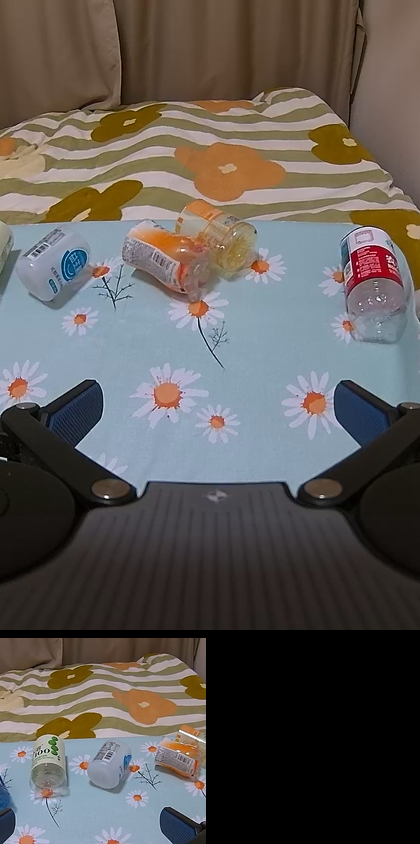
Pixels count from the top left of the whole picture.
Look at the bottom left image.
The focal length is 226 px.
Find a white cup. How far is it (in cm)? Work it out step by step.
Location: (110, 763)
Opposite edges: (96, 786), (122, 741)
Size in pixels = √((122 - 96)² + (786 - 741)²) = 52 px
Real size ≈ 8.9 cm
Depth = focal length × real size / size in pixels = 226 × 8.9 / 52 = 38.7 cm
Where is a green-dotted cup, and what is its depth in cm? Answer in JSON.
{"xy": [48, 765], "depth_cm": 36.3}
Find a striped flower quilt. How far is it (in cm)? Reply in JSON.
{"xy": [92, 697], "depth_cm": 93.7}
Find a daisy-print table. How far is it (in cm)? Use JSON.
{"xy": [122, 815], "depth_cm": 34.8}
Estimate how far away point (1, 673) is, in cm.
140.4
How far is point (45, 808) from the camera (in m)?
0.37
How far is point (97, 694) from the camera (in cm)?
94.7
